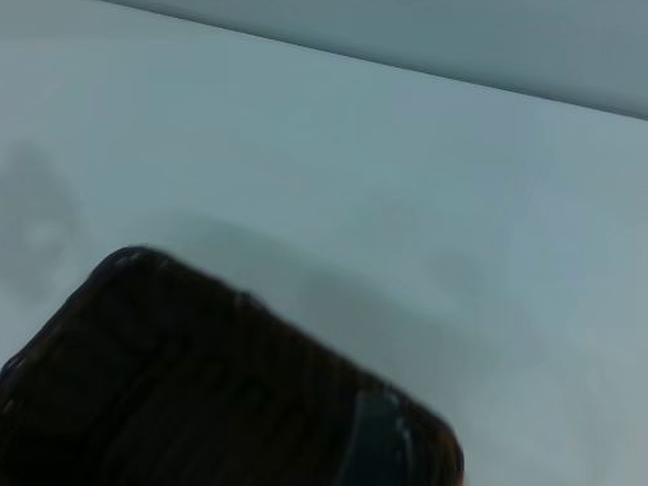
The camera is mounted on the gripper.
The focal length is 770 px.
The camera is separated from the black basket at (158, 417) by 616 millimeters.
The camera is separated from the surface at (450, 397) by 620 millimeters.
The distance from the black basket at (158, 417) to the surface at (275, 57) is 374 millimeters.
Judging by eye, the surface at (514, 236) is 664 millimeters from the camera.
The scene depth at the surface at (618, 477) is 579 millimeters.
Straight-line distance, the surface at (587, 216) to the surface at (161, 97): 424 millimeters.
